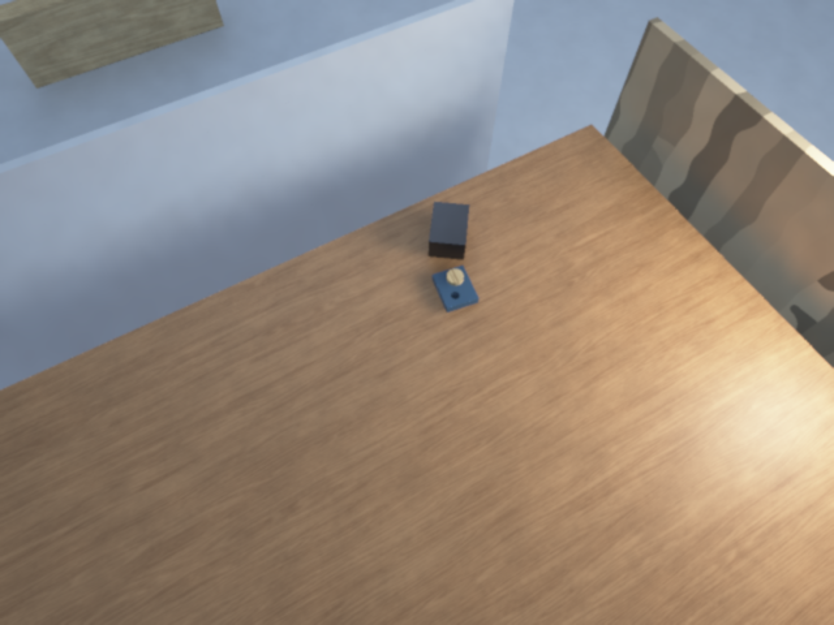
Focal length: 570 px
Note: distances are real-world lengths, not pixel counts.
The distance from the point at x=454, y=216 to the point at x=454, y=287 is 12.7cm.
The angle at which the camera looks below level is 62°.
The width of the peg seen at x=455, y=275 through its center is 2.8cm.
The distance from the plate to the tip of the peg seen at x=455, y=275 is 0.8cm.
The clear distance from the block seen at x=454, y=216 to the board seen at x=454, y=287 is 2.0cm.
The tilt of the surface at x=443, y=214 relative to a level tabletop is 0°.
